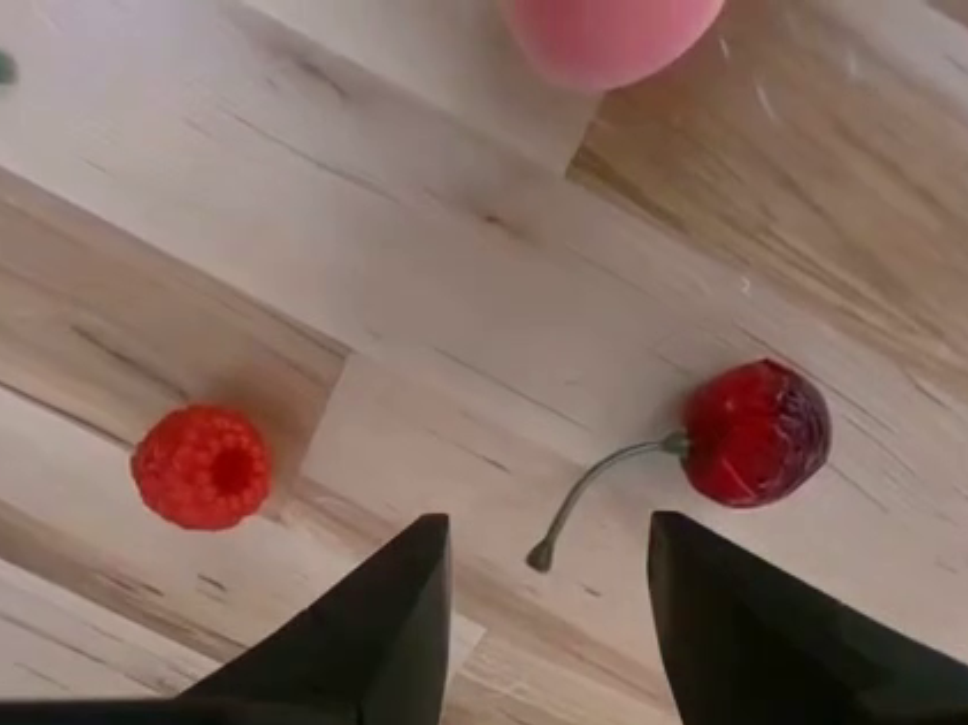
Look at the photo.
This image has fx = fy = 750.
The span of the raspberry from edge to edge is 2.4 centimetres.
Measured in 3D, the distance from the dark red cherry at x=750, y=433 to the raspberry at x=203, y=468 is 9.2 centimetres.
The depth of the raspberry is 12.9 centimetres.
